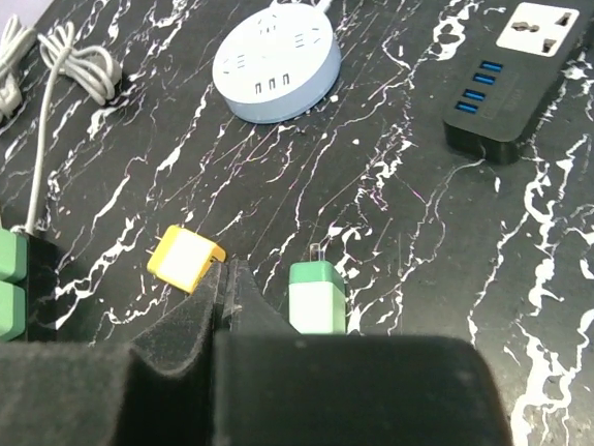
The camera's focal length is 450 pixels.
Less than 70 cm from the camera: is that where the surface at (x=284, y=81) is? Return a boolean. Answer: True
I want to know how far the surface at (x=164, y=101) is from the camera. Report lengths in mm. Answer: 439
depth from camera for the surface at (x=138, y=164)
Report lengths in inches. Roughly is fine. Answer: 16
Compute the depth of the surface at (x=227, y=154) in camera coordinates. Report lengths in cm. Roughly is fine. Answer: 38
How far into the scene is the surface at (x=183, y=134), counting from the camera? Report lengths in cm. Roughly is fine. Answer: 41
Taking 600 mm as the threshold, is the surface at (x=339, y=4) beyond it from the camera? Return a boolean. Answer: False
